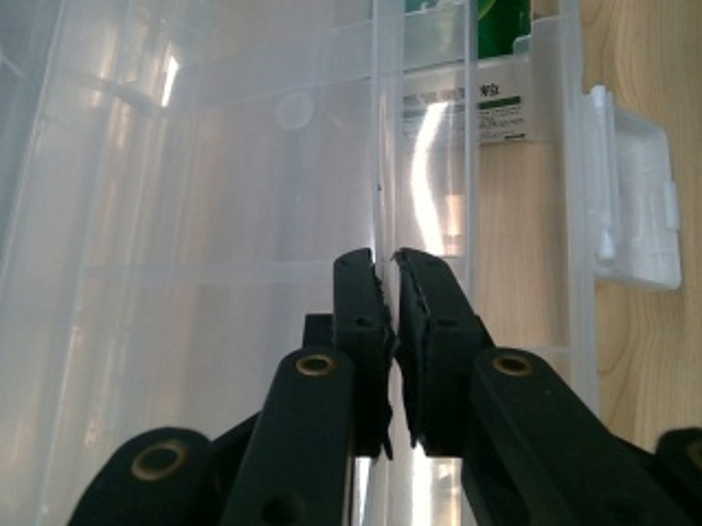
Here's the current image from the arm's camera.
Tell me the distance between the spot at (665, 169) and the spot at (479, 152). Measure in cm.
Roughly 10.7 cm in a straight line.

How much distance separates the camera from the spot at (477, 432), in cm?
The spot at (477, 432) sits about 7.8 cm away.

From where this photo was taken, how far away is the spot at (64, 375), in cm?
The depth is 23.1 cm.

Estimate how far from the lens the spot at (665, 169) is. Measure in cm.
Approximately 18.8 cm.

